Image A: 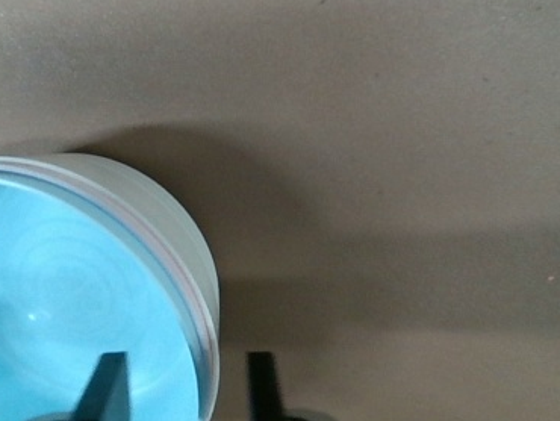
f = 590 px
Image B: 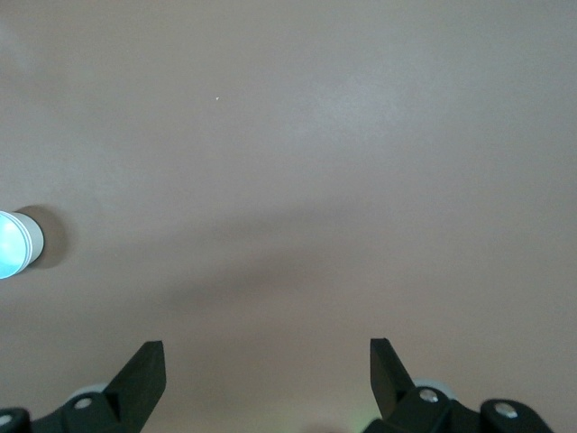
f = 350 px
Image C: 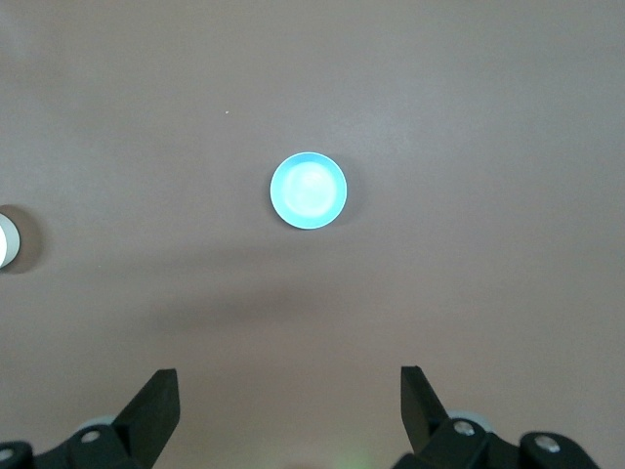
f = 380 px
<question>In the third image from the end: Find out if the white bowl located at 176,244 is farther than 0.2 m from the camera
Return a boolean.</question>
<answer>False</answer>
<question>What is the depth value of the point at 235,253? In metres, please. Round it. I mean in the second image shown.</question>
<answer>The depth is 0.64 m.</answer>
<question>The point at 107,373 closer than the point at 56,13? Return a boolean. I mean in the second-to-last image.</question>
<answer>False</answer>
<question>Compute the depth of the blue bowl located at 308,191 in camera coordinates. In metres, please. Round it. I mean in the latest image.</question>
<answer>Roughly 0.62 m.</answer>
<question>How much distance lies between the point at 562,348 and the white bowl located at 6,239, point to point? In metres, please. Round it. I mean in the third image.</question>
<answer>It comes to 0.96 m.</answer>
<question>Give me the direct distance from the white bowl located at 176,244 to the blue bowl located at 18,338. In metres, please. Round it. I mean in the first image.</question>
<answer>My estimate is 0.10 m.</answer>
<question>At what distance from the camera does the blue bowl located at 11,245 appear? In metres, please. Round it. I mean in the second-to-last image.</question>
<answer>Looks like 0.58 m.</answer>
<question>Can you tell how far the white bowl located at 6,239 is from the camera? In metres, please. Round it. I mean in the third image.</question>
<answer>Its depth is about 0.61 m.</answer>
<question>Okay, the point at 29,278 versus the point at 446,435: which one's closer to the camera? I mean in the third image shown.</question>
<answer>The point at 446,435, it seems.</answer>
